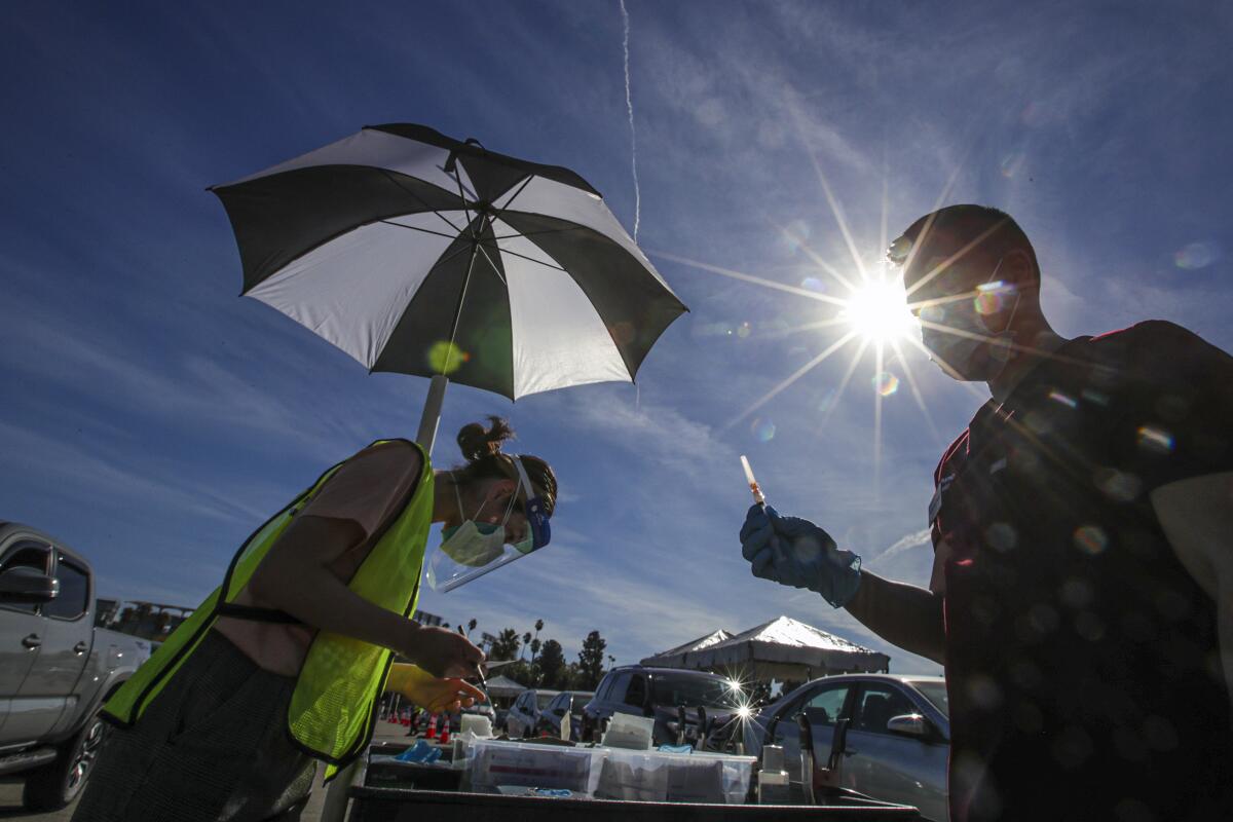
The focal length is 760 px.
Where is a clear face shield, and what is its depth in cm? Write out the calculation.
Pixel: (488, 539)
Opposite edges: (427, 585), (543, 500)
Size in the image = √((543 − 427)² + (585 − 500)²) = 144 px
True size ≈ 25.1 cm
Depth = focal length × true size ÷ size in the image = 760 × 25.1 ÷ 144 = 132.5 cm
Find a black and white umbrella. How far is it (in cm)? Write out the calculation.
Pixel: (448, 264)
Opposite edges: (211, 190), (670, 323)
Size in the image = √((670 − 211)² + (323 − 190)²) = 478 px
True size ≈ 119.7 cm
Depth = focal length × true size ÷ size in the image = 760 × 119.7 ÷ 478 = 190.3 cm
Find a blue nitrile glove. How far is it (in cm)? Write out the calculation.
Pixel: (799, 555)
Opposite edges: (744, 525), (858, 587)
Size in the image = √((858 − 744)² + (587 − 525)²) = 130 px
True size ≈ 16.8 cm
Depth = focal length × true size ÷ size in the image = 760 × 16.8 ÷ 130 = 98.2 cm
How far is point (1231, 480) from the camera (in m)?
0.627
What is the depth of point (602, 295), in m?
1.936
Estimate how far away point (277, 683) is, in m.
0.880
